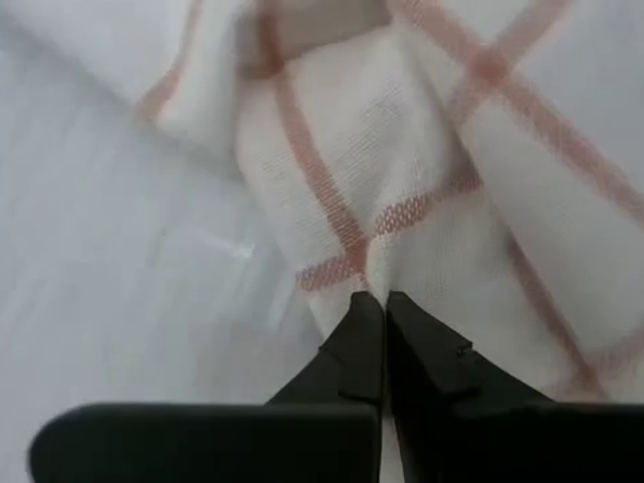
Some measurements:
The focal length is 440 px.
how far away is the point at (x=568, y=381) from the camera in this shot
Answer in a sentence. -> From the look of it, the point at (x=568, y=381) is 11.7 centimetres from the camera.
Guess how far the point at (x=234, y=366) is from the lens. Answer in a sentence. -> Relative to the camera, the point at (x=234, y=366) sits at a depth of 12.3 centimetres.
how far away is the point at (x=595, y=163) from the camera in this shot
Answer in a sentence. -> From where the picture was taken, the point at (x=595, y=163) is about 12.0 centimetres away.
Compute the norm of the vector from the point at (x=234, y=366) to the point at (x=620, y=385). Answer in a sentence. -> Measured in 3D, the distance from the point at (x=234, y=366) to the point at (x=620, y=385) is 10.9 centimetres.
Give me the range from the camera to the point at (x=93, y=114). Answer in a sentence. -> The picture puts the point at (x=93, y=114) at a depth of 13.6 centimetres.
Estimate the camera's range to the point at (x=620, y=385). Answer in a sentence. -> The point at (x=620, y=385) appears at a camera distance of 11.7 centimetres.
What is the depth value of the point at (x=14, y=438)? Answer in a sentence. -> The range from the camera to the point at (x=14, y=438) is 12.7 centimetres.
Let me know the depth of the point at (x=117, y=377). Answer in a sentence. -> The depth of the point at (x=117, y=377) is 12.6 centimetres.
